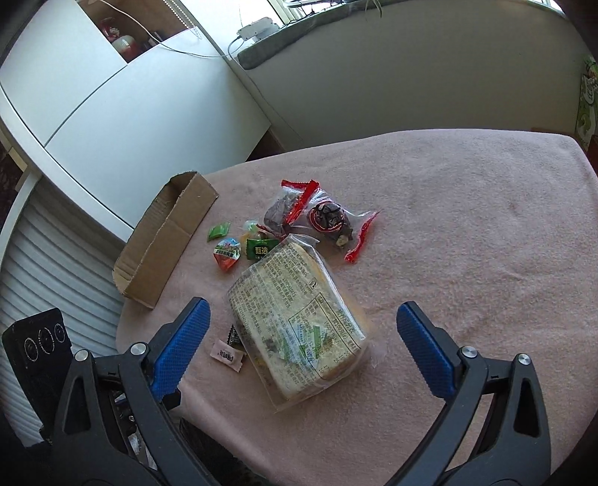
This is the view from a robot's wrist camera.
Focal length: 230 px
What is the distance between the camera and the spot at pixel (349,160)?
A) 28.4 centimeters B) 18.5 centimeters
A) 28.4 centimeters
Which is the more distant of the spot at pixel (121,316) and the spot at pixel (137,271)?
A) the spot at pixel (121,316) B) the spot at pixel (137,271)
A) the spot at pixel (121,316)
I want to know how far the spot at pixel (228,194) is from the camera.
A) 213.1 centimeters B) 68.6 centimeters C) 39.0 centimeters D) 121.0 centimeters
C) 39.0 centimeters
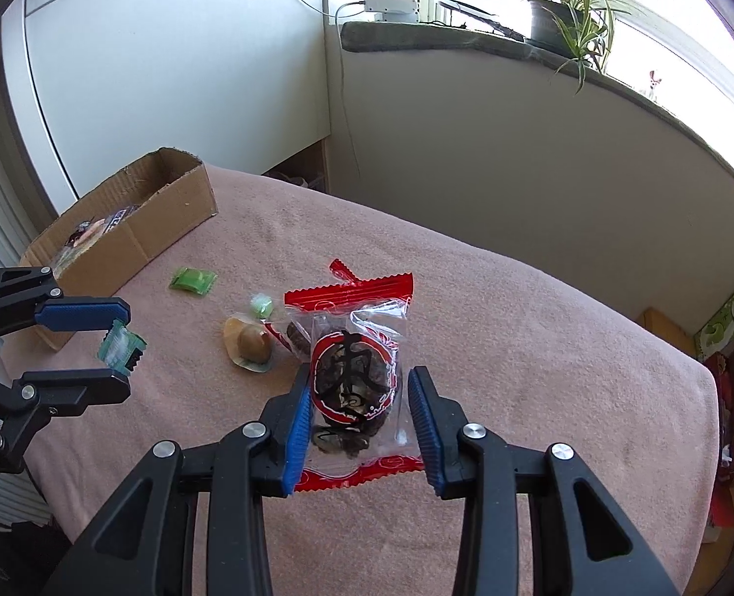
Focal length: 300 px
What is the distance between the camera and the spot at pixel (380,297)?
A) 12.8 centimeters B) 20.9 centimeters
A) 12.8 centimeters
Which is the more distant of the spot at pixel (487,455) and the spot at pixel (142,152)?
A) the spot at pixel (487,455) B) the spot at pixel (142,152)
B) the spot at pixel (142,152)
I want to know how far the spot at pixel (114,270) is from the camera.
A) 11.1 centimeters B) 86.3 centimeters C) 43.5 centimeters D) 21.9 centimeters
D) 21.9 centimeters
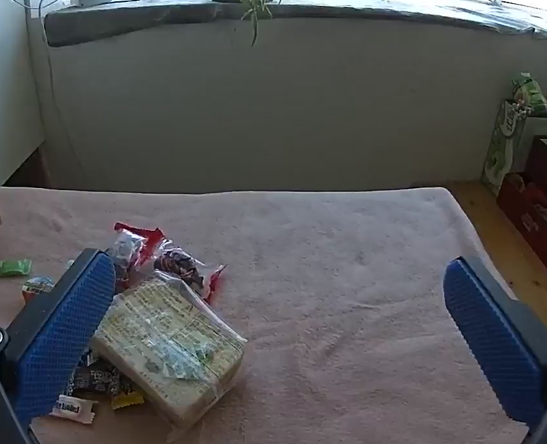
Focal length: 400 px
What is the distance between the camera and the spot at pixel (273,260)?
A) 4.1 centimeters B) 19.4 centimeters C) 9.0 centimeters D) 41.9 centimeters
D) 41.9 centimeters
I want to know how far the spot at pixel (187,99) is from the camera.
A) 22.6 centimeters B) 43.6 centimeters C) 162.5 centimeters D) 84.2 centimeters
D) 84.2 centimeters
